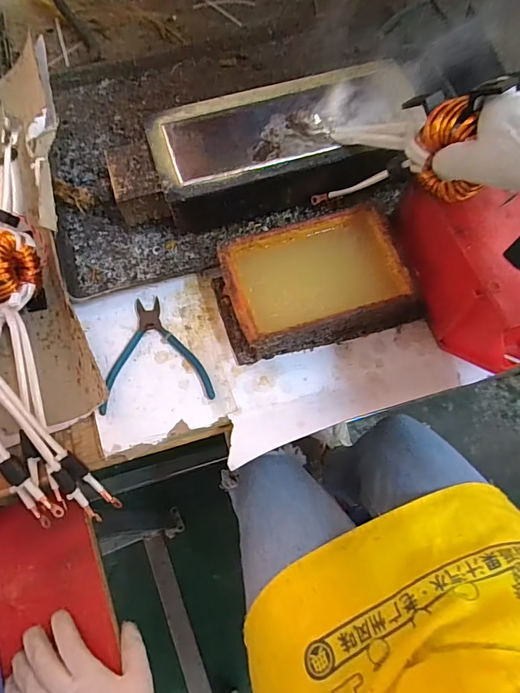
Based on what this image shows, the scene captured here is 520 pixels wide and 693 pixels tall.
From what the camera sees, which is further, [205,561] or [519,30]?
[205,561]

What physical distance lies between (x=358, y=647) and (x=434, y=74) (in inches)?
26.54

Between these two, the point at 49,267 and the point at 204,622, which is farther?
the point at 204,622

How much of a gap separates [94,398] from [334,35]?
2.000 ft

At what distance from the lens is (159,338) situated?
1.724ft

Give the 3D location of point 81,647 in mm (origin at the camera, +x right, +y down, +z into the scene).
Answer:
(-190, 321, 463)

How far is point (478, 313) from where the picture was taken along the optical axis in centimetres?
44.0

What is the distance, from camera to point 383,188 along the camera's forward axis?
60.6 cm

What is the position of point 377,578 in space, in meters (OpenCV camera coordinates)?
(0.125, 0.248, 0.463)

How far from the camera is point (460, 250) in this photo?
443mm

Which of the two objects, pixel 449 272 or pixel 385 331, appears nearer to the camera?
pixel 449 272

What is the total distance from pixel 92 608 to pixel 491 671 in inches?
16.12

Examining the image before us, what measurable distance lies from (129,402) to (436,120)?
0.429 m

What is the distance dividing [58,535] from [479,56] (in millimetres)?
845

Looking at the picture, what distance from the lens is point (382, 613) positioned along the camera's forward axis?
1.465 feet

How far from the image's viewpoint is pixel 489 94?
37.1cm

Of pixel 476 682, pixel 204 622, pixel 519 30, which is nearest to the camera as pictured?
pixel 476 682

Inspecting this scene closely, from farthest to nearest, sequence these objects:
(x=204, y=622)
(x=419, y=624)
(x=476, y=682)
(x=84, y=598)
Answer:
(x=204, y=622) > (x=84, y=598) > (x=419, y=624) > (x=476, y=682)

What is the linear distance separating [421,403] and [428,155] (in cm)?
110.1

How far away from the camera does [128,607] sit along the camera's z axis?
1.130 m

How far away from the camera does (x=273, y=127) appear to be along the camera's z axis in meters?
0.534

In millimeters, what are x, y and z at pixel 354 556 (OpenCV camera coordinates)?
(104, 229, 474)

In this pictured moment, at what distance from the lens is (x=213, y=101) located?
1.830 ft
